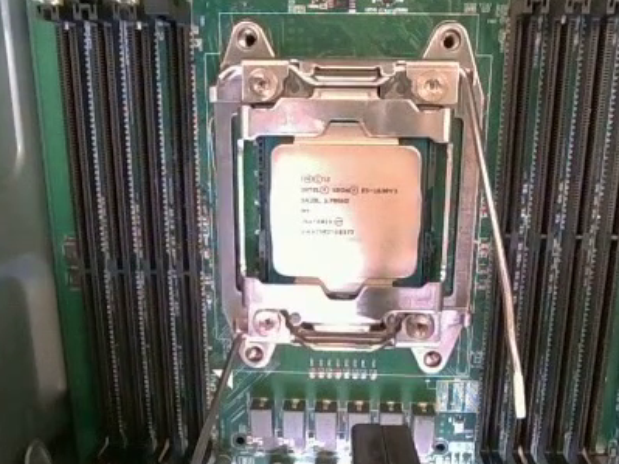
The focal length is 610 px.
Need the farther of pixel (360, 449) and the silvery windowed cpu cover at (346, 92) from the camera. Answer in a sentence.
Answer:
It would be the silvery windowed cpu cover at (346, 92).
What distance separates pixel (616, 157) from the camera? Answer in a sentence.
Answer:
I'd say 16.8 cm.
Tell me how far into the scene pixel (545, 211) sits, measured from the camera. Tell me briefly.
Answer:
About 17.3 cm.
